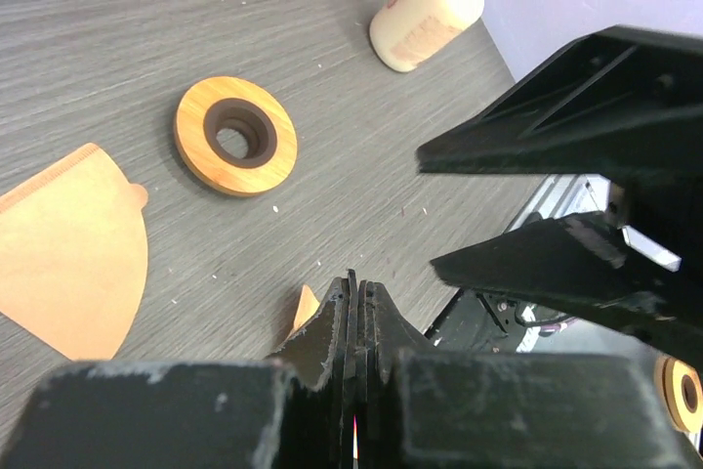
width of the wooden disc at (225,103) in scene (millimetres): 98
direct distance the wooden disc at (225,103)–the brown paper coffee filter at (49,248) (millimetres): 161
